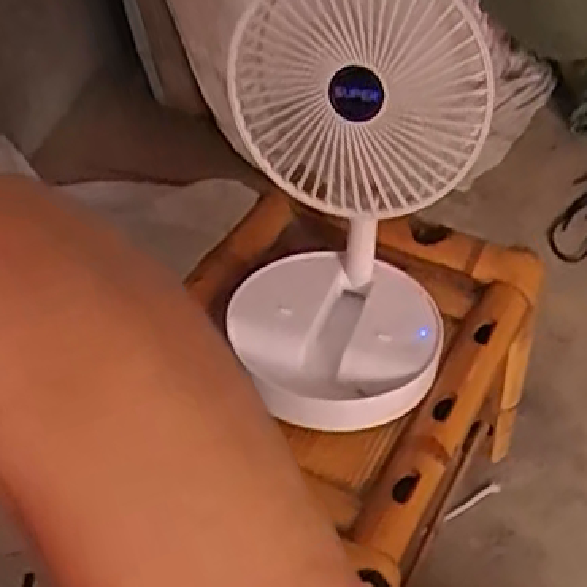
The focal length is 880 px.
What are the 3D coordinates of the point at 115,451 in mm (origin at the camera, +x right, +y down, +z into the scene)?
(-41, 36, 205)

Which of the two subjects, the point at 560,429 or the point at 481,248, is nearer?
the point at 481,248

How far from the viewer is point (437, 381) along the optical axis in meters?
0.662

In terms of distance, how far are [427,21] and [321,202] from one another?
0.137 m

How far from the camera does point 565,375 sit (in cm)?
97.1

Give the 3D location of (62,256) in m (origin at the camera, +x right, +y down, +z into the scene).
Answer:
(-0.054, -0.009, 0.212)

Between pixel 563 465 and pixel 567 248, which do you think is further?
pixel 567 248

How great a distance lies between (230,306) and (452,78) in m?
0.255

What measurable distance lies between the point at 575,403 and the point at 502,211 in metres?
0.342

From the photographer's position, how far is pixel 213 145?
154.4 centimetres

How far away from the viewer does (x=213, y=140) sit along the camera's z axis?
5.021 ft

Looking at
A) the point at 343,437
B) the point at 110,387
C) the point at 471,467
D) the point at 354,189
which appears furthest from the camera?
the point at 471,467

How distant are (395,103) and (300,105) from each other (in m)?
0.061

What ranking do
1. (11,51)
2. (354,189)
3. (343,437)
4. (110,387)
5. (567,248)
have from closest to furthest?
1. (110,387)
2. (354,189)
3. (343,437)
4. (11,51)
5. (567,248)

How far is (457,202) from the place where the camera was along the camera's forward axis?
3.926 ft

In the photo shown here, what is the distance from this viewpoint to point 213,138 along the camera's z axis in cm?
153.0

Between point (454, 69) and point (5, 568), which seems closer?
point (454, 69)

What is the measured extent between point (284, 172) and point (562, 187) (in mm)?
762

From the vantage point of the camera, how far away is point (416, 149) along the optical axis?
546 millimetres

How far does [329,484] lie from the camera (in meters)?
0.611

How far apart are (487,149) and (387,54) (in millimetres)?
818

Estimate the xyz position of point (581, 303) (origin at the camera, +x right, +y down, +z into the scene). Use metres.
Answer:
(0.355, 0.013, 1.068)

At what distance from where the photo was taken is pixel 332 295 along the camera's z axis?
706mm
